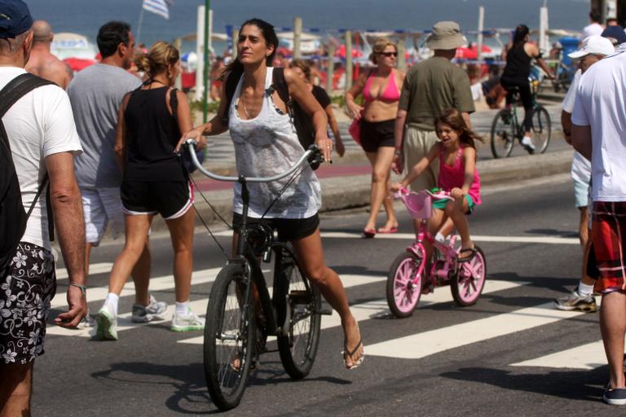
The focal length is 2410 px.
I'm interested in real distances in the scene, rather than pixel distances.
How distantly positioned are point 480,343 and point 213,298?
3.90 metres

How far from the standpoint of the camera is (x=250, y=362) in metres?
12.2

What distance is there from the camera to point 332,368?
44.9 feet

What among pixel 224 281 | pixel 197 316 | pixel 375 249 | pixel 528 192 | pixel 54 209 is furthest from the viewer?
pixel 528 192

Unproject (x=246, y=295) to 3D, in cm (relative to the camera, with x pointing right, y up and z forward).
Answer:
(-33, -43, 1191)

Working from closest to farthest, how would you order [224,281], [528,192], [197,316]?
[224,281] < [197,316] < [528,192]

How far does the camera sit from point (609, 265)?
38.2 feet

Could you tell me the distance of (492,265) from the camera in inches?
826

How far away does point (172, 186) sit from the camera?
15656 mm

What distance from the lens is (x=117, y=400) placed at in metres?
12.4

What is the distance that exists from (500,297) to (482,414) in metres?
6.62

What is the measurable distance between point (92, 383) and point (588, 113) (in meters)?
3.22

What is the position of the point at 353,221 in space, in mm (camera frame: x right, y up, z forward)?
(457, -152, 27328)

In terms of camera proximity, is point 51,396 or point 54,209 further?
point 51,396

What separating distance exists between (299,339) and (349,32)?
175 ft

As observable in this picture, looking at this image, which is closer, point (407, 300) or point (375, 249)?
point (407, 300)

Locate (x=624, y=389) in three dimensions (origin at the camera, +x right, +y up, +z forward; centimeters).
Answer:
(150, -87, 1163)

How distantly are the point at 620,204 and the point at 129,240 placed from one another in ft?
16.3

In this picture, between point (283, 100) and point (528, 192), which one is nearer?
point (283, 100)

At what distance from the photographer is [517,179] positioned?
34656 millimetres

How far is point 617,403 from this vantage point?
38.1ft

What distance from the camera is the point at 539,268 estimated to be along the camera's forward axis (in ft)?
67.4

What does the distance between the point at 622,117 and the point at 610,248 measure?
2.11 ft
